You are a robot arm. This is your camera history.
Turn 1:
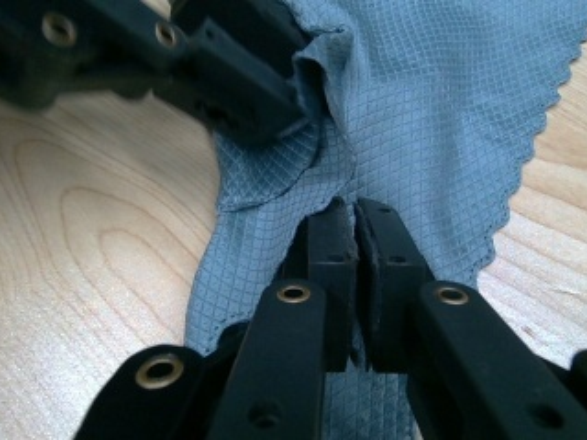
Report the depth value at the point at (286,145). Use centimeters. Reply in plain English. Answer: The distance from the camera to the point at (286,145) is 11.3 centimeters.
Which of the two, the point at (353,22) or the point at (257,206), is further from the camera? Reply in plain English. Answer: Between the point at (353,22) and the point at (257,206), the more distant from the lens is the point at (353,22).
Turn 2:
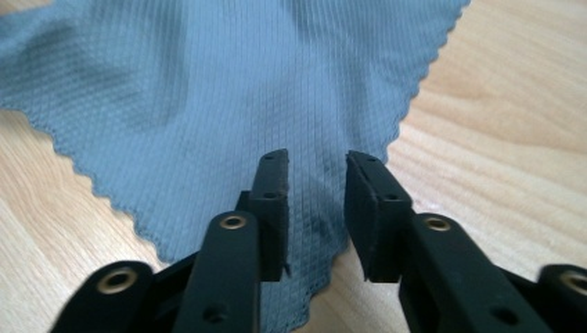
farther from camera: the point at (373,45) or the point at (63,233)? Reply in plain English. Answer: Between the point at (373,45) and the point at (63,233), the object deeper in the scene is the point at (373,45).
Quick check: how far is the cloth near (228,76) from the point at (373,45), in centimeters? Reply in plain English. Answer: The straight-line distance between the cloth near (228,76) and the point at (373,45) is 7.5 centimeters.
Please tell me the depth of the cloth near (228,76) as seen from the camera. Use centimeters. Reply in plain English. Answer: The distance from the camera to the cloth near (228,76) is 12.9 centimeters.
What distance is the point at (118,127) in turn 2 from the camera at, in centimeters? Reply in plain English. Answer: Seen from the camera, the point at (118,127) in turn 2 lies at a depth of 11.3 centimeters.
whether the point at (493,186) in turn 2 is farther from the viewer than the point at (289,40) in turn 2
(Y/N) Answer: N
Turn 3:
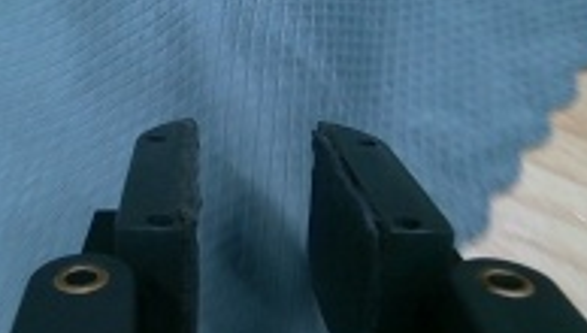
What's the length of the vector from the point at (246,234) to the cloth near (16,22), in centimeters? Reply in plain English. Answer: A string stretched from the point at (246,234) to the cloth near (16,22) would measure 6.4 centimeters.
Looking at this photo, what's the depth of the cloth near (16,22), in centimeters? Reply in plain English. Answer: The z-distance from the camera to the cloth near (16,22) is 12.3 centimeters.
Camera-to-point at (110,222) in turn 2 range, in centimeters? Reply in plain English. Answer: The distance from the camera to the point at (110,222) in turn 2 is 11.1 centimeters.
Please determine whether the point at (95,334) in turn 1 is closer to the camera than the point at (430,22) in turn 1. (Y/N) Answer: Y
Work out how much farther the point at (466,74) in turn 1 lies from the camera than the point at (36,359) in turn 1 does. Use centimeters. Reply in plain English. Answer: The range offset of the point at (466,74) in turn 1 beyond the point at (36,359) in turn 1 is 2.9 centimeters.
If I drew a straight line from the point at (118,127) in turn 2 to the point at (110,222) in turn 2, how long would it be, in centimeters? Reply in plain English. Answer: As the crow flies, the point at (118,127) in turn 2 to the point at (110,222) in turn 2 is 3.6 centimeters.
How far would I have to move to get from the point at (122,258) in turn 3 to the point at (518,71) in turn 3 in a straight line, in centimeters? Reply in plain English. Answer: The real-world distance between the point at (122,258) in turn 3 and the point at (518,71) in turn 3 is approximately 9.3 centimeters.
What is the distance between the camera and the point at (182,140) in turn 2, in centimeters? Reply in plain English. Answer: The camera is separated from the point at (182,140) in turn 2 by 11.0 centimeters.
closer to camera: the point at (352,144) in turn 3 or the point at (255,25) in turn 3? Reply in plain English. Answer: From the camera's viewpoint, the closer of the point at (352,144) in turn 3 and the point at (255,25) in turn 3 is the point at (352,144) in turn 3.
